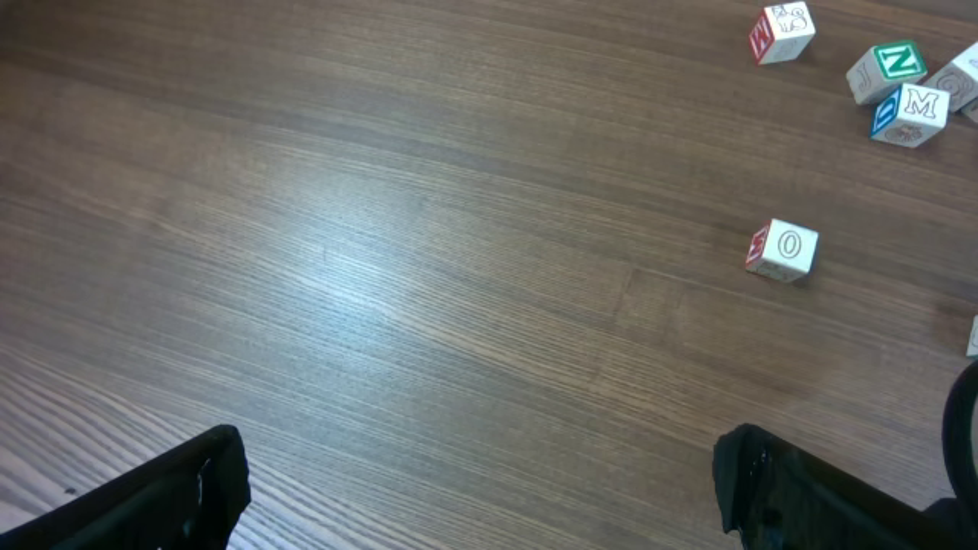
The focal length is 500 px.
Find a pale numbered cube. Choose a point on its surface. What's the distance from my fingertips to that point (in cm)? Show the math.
Where the fingertips would meet: at (484, 451), depth ≈ 9.5 cm
Pale numbered cube: at (891, 66), depth ≈ 35.3 cm
Forward = object depth − fingertip depth = 35.3 − 9.5 = 25.8 cm
Right of the fingertips ≈ 29.1 cm
Down from the fingertips ≈ -18.5 cm
Total distance = √(forward² + right² + down²) = √(25.8² + 29.1² + (-18.5)²) = 43.1 cm
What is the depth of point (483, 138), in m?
0.40
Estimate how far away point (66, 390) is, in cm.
37.0
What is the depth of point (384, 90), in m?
0.42
